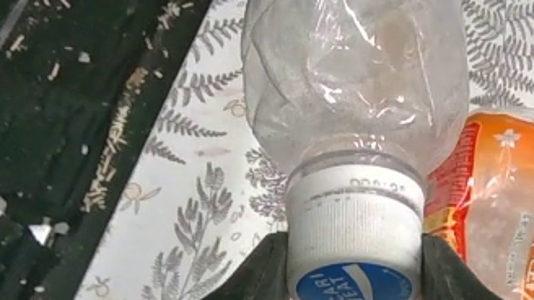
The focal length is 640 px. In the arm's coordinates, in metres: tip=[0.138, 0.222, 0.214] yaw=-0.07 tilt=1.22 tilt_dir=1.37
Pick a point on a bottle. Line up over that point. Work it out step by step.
Bottle: pixel (354, 23)
Spot straight below the gripper: (357, 250)
Error right in the picture ≈ -0.005 m
Error up in the picture ≈ 0.053 m
Picture right, in the arm's axes = (cos(yaw), sin(yaw)) = (cos(-0.07), sin(-0.07)) = (0.998, -0.070)
Picture up, in the arm's axes = (-sin(yaw), cos(yaw)) = (0.070, 0.998)
Move = error right × picture right + error up × picture up = -0.005 × (0.998, -0.070) + 0.053 × (0.070, 0.998) = (-0.001, 0.053) m
Target = tip + move = (0.138, 0.222) + (-0.001, 0.053) = (0.137, 0.275) m
Length of the move = √((-0.001)² + 0.053²) = 0.053 m
Lined up before moving (within 0.02 m)? 0.053 ≥ 0.02, so no
